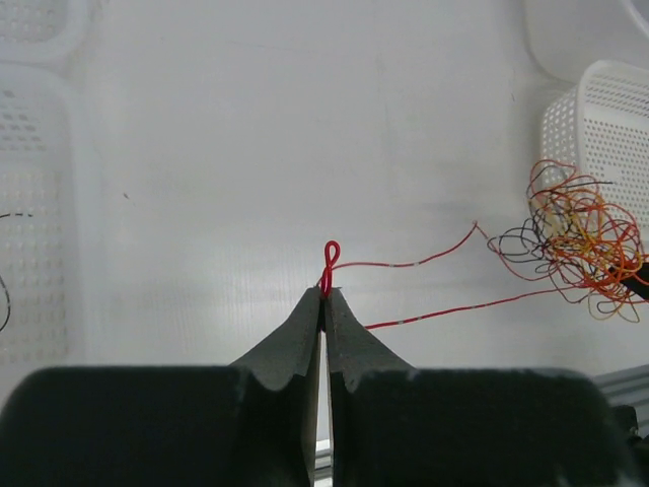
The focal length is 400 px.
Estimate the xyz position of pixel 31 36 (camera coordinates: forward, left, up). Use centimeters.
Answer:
(37.9, 26.3, 20.7)

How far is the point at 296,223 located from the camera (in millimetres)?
440

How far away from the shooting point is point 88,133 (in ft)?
1.261

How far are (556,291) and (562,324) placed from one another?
0.047 m

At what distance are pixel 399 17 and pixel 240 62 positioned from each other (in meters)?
0.233

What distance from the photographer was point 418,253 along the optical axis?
0.478 meters

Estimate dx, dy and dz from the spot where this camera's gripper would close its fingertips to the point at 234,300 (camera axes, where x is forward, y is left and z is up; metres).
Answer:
(0.263, 0.078, -0.032)

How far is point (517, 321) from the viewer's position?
0.514 metres

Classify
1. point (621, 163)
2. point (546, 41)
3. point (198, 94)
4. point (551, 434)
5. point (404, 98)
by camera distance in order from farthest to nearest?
point (621, 163), point (546, 41), point (404, 98), point (198, 94), point (551, 434)

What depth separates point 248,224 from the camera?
16.71 inches

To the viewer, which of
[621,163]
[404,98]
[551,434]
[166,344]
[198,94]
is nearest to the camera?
[551,434]

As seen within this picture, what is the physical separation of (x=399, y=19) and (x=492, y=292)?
0.380 meters

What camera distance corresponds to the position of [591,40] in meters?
0.510

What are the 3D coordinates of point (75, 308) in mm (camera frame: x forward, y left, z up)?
(367, 216, -51)

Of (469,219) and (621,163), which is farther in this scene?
(621,163)

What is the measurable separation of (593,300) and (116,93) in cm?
66.6

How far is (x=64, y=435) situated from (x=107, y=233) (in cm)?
39.4

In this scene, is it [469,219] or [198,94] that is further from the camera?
[469,219]

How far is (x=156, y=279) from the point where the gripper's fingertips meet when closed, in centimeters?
28.5

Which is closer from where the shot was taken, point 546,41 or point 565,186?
point 565,186

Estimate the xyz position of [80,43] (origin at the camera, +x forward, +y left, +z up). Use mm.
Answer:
(389, 224, 206)

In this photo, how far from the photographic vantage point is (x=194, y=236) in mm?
406

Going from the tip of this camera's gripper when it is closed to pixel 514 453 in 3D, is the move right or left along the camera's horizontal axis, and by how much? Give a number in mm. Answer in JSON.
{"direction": "right", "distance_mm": 16}

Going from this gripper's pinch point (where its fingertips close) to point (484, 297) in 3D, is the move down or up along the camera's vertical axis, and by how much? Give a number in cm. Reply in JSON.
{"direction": "down", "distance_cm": 4.0}

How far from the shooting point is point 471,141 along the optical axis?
53.1 centimetres

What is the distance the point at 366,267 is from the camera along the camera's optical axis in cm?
45.8

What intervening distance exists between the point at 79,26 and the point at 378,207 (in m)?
0.359
